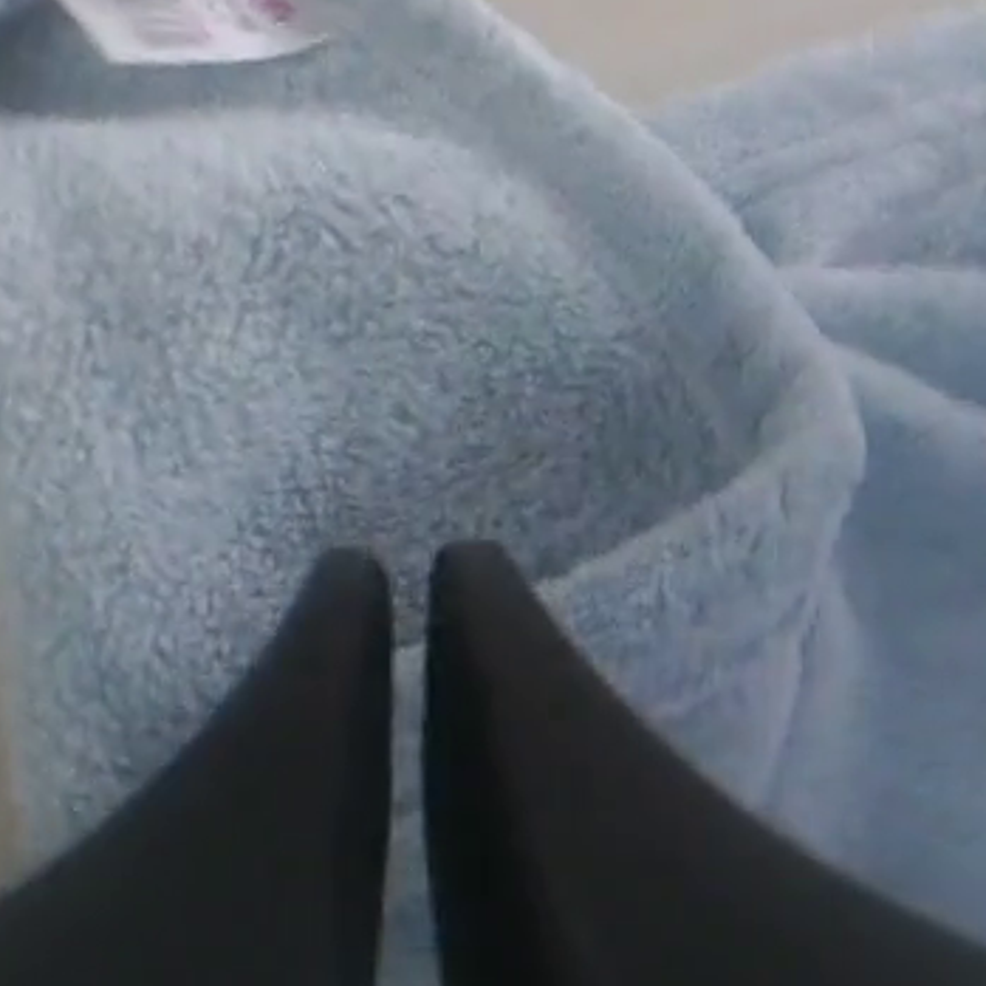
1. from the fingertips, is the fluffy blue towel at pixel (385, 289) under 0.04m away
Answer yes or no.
no
